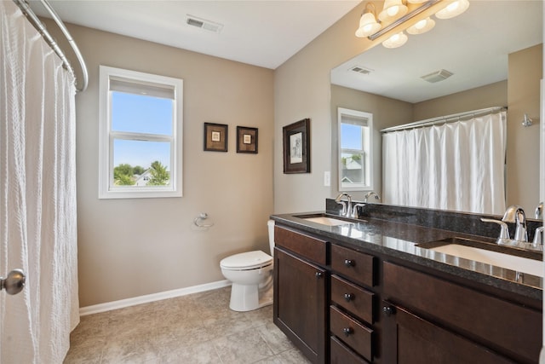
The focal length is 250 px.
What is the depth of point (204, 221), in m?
2.619
